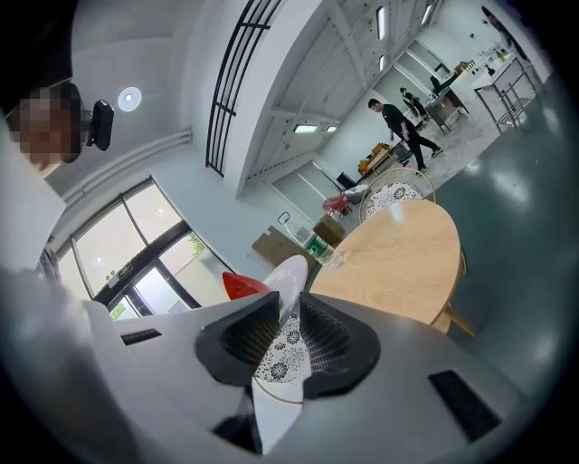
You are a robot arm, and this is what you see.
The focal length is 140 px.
[request] Taking 4.2 meters as the threshold, is pixel (329,233) beyond it from the camera?
[reply] no
[request] what is distance of pixel (170,153) to the camera
[m]
[reply] approx. 2.71 meters
[request] What depth would a depth sensor at the camera report for pixel (219,142) (m)?
[reply] approx. 2.44 meters
[request] Give me the range from the camera to pixel (223,115). [m]
[reply] approx. 1.97 meters
